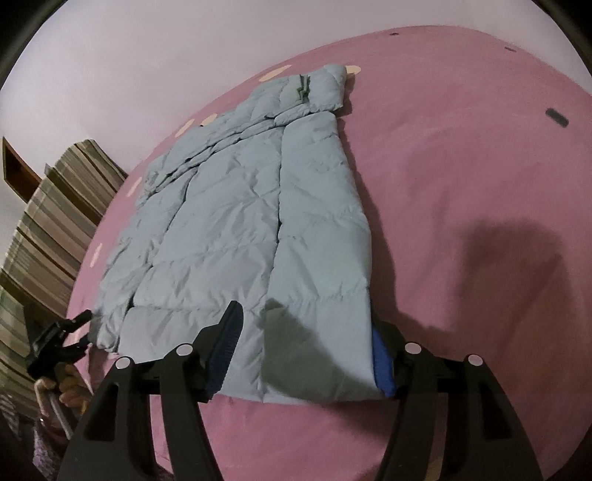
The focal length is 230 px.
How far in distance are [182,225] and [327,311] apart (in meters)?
0.187

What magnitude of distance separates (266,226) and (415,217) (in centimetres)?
10.0

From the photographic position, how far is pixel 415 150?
0.153 meters

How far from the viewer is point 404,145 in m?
0.161

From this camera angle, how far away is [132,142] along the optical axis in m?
0.846

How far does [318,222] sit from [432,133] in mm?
135

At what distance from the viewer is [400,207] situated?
13.4 centimetres

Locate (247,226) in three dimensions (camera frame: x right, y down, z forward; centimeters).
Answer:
(-3.9, -1.7, 16.9)

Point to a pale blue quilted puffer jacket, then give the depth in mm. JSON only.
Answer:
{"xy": [229, 229], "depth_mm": 177}

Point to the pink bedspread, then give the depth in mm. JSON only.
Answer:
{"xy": [463, 185], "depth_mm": 119}

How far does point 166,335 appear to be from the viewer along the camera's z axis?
0.458ft

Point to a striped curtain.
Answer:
(56, 207)

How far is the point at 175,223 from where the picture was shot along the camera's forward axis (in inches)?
9.14

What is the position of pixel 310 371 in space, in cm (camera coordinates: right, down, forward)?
(0.5, 5.5, 9.2)

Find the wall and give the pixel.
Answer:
(111, 56)

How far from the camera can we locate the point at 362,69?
293mm

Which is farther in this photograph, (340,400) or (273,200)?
(273,200)

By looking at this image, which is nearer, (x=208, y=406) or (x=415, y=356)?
(x=415, y=356)

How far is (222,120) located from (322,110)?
0.883 ft

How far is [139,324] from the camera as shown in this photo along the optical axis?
0.521 feet

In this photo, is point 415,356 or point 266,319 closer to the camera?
point 415,356
